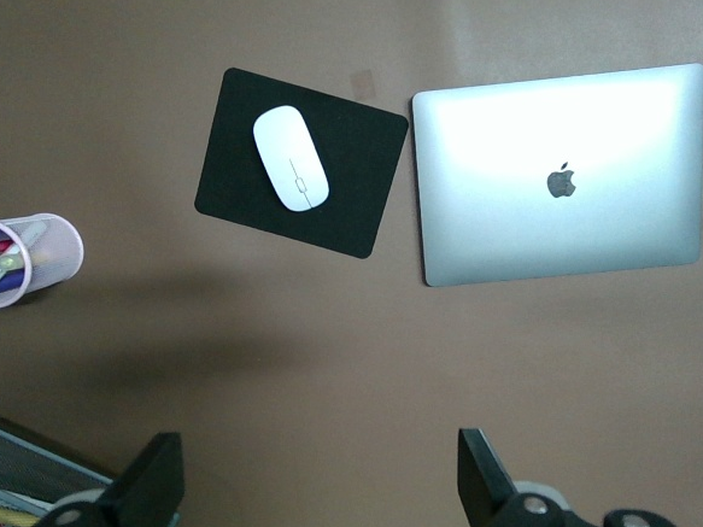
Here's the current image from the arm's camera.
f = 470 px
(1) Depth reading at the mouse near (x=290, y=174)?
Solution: 19.4 inches.
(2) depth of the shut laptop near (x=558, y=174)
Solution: 19.7 inches.
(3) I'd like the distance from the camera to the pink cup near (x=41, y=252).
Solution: 18.7 inches.
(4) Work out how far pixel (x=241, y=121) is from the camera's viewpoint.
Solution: 20.0 inches.
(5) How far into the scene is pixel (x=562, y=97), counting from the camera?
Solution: 19.1 inches.
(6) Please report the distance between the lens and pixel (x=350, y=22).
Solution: 19.1 inches.
